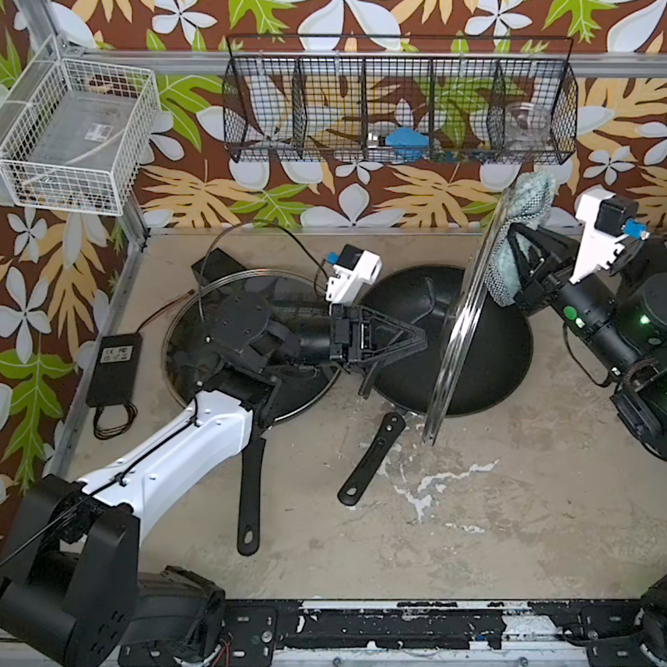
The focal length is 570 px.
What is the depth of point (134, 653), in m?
0.741
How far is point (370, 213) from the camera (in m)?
1.245
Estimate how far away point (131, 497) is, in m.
0.456
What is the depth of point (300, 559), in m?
0.827
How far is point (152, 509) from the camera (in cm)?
47.3
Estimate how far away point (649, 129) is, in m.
1.081
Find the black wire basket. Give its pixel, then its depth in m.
(370, 101), 0.993 m
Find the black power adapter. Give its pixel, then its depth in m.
(116, 372), 1.000 m
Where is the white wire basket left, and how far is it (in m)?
(76, 137), 0.873 m
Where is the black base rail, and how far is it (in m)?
(610, 634), 0.757 m
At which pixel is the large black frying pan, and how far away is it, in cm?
(260, 339), 58.0 cm
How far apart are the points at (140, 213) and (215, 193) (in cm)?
17.5
